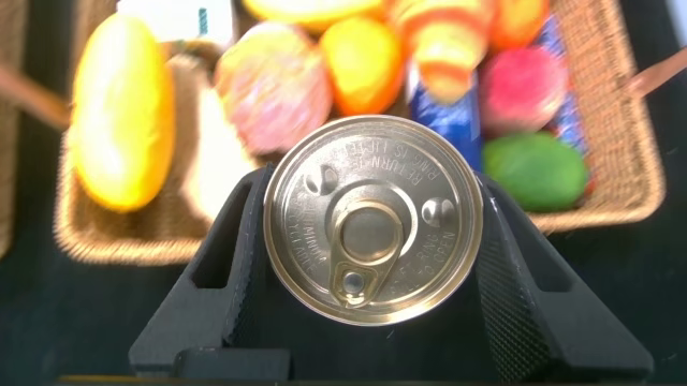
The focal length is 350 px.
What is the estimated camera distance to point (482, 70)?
0.270 metres

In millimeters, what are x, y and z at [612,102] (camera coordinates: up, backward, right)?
(74, -272, 213)

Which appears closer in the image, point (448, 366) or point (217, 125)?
point (217, 125)

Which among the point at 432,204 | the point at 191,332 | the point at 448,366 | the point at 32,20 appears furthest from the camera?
the point at 32,20

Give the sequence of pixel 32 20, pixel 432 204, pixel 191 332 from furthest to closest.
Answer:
pixel 32 20, pixel 432 204, pixel 191 332

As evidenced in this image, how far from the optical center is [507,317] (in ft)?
0.297

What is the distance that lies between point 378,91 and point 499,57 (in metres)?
0.100

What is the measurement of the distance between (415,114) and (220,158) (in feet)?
0.472

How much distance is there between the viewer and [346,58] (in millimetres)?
240

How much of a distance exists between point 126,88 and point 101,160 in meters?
0.045

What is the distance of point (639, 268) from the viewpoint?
0.965 feet

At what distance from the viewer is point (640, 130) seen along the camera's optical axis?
0.255 metres

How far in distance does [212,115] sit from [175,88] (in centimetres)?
3.4

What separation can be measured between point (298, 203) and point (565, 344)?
7.4 centimetres

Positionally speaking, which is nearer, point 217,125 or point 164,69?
point 164,69

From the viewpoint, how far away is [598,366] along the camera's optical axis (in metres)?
0.065

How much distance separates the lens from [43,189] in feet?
0.917

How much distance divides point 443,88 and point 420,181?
140 mm

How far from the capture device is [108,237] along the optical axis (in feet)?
0.757

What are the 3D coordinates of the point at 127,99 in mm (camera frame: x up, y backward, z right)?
(57, -203, -126)

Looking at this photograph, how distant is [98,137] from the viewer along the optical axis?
20.1cm

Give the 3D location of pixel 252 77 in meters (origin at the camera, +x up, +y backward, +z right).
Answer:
(0.068, -0.200, -0.051)

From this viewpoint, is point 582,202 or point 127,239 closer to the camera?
point 127,239
